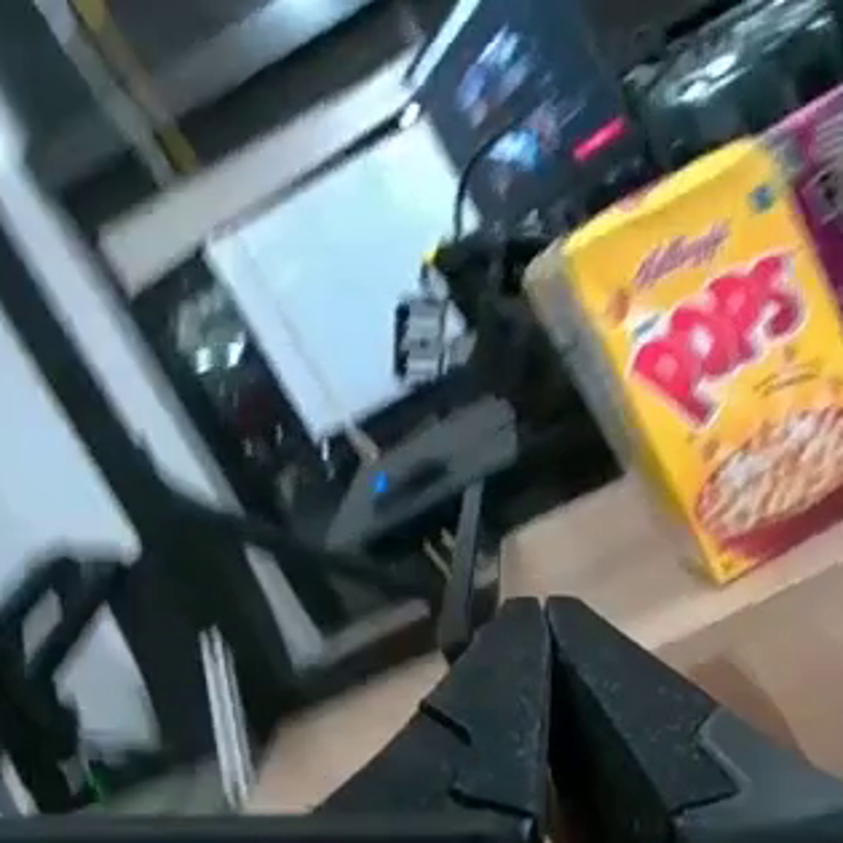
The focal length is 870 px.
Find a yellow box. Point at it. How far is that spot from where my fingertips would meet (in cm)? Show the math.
Where the fingertips would meet: at (553, 629), depth ≈ 10.9 cm
Yellow box: at (681, 295), depth ≈ 27.0 cm
Ahead = object depth − fingertip depth = 27.0 − 10.9 = 16.1 cm
Right of the fingertips ≈ 5.5 cm
Down from the fingertips ≈ -7.6 cm
Distance = √(ahead² + right² + down²) = √(16.1² + 5.5² + (-7.6)²) = 18.6 cm
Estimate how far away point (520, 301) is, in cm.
55.2
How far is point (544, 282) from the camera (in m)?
0.302
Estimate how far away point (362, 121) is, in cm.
357.3
